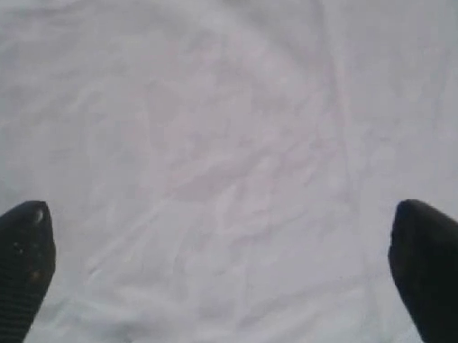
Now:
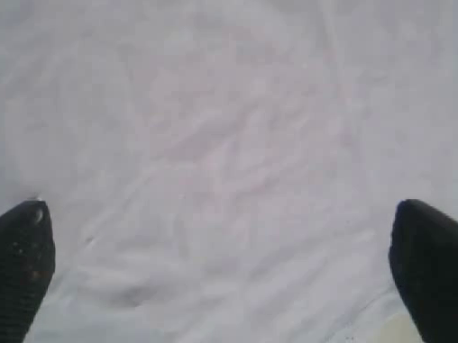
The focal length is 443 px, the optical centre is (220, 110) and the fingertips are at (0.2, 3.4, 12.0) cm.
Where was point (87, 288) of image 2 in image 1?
[84, 319]
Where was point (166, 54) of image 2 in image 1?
[186, 97]
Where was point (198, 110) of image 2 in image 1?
[211, 152]
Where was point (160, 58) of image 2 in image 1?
[180, 100]
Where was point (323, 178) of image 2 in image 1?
[322, 231]
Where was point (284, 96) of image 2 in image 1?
[292, 147]
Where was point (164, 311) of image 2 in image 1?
out of view
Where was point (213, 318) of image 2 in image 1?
out of view
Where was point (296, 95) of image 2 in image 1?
[303, 147]
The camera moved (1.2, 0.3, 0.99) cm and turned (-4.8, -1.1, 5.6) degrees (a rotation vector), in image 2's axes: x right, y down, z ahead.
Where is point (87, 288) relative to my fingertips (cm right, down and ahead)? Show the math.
In image 1: (84, 319)
Lens distortion: small
Without the rotation = (84, 319) rotated by (4.8, 1.1, -5.6) degrees = (116, 286)
Shift in x = 116 - 87 = 29 px
Pixels from centre = 116 - 220 = -104 px
Depth = (focal length * move right - pixels from centre * move ahead) / shift = (443 * 1.2 - (-104) * 0.99) / 29 = (531.6 - (-102.96)) / 29 = 634.56 / 29 = 21.9 cm
Right of the camera = (x - centre x) * depth / focal length = (87 - 220) * 21.9 / 443 = -6.6 cm
Down from the camera = (y - centre y) * depth / focal length = (288 - 110) * 21.9 / 443 = 8.8 cm
From the fingertips = (right, down, depth) - fingertips = (-6.6, 8.8, 21.9) - (0.2, 3.4, 12.0) = (-6.8, 5.4, 9.9) cm
Between the fingers? no
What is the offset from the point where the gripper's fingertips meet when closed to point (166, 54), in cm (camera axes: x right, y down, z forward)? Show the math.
In image 1: (186, 97)
Lens distortion: small
Without the rotation = (186, 97) rotated by (4.8, 1.1, -5.6) degrees = (191, 63)
Shift in x = 191 - 166 = 25 px
Pixels from centre = 191 - 220 = -29 px
Depth = (focal length * move right - pixels from centre * move ahead) / shift = (443 * 1.2 - (-29) * 0.99) / 25 = (531.6 - (-28.71)) / 25 = 560.31 / 25 = 22.4 cm
Right of the camera = (x - centre x) * depth / focal length = (166 - 220) * 22.4 / 443 = -2.7 cm
Down from the camera = (y - centre y) * depth / focal length = (54 - 110) * 22.4 / 443 = -2.8 cm
From the fingertips = (right, down, depth) - fingertips = (-2.7, -2.8, 22.4) - (0.2, 3.4, 12.0) = (-2.9, -6.2, 10.4) cm
Between the fingers? no
